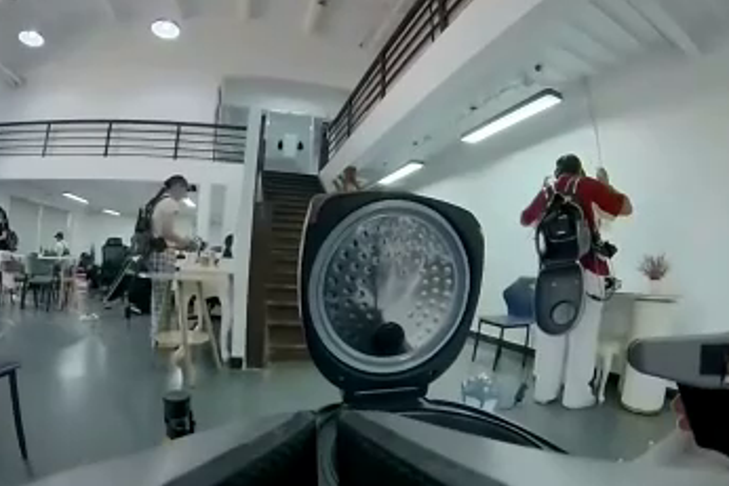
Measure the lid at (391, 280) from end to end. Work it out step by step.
Actual size ≈ 26.6 cm
Edge pixels: (391, 194), (391, 390)
Size in the image = 390 − 194 = 196 px
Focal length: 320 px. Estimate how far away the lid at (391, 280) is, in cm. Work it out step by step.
Depth = focal length × actual size / size in the image = 320 × 26.6 / 196 = 43.4 cm
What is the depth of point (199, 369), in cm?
224.7
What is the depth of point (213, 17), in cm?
512.8
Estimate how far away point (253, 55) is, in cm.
559.5
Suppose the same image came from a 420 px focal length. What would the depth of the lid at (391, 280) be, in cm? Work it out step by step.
Depth = focal length × actual size / size in the image = 420 × 26.6 / 196 = 57.0 cm
